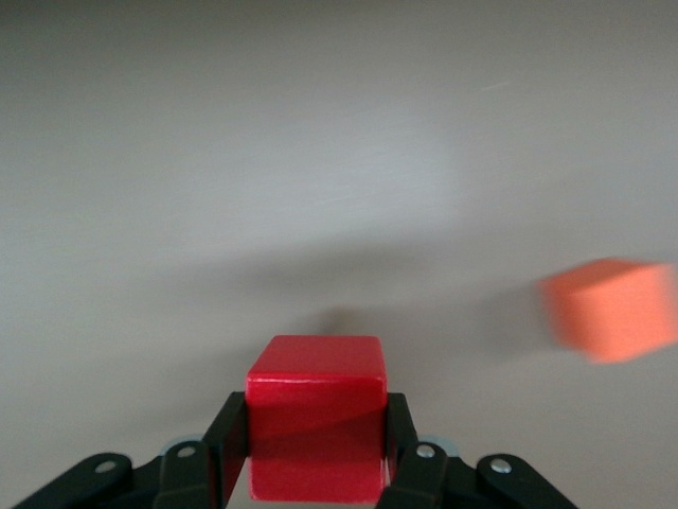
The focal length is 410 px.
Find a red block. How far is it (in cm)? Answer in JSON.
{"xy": [314, 387], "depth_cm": 14.5}
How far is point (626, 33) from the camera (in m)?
0.27
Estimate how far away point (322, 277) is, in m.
0.28
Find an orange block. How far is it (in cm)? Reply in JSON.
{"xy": [610, 306], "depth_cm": 24.3}
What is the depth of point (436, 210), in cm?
28.2
